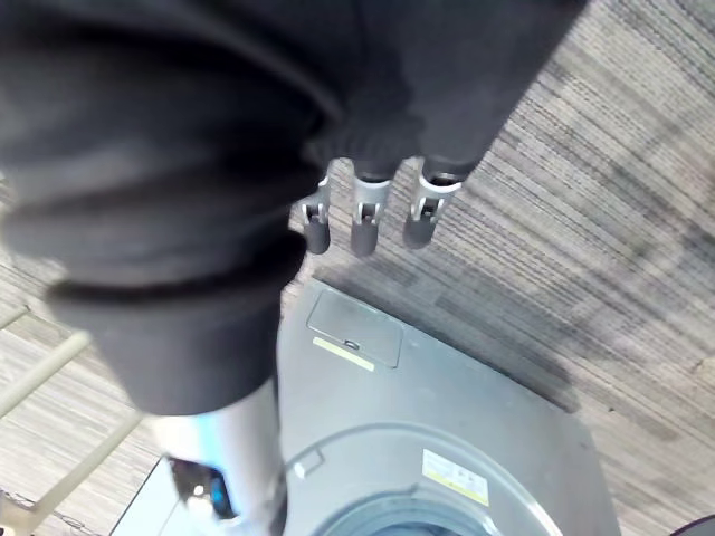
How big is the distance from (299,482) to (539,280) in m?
0.402

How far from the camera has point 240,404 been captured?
0.211ft

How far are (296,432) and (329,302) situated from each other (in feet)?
0.637

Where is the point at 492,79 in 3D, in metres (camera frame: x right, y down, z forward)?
(0.029, -0.041, 0.067)

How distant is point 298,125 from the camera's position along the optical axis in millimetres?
55

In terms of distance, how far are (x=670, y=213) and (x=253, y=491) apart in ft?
1.680

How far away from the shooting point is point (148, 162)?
4.1 cm

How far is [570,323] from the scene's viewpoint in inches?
19.87

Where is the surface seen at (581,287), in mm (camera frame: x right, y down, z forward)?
(325, 8, 464)

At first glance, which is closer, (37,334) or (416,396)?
(416,396)

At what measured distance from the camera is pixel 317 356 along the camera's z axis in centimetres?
43.1

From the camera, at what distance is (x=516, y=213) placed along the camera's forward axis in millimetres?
423

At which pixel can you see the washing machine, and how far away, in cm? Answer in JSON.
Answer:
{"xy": [448, 413], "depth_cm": 45.5}

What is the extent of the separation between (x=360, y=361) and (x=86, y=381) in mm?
1185

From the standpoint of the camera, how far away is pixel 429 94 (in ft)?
0.226

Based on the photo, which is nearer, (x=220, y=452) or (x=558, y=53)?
(x=220, y=452)

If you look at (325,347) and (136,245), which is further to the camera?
(325,347)

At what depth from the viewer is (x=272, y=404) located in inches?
2.90
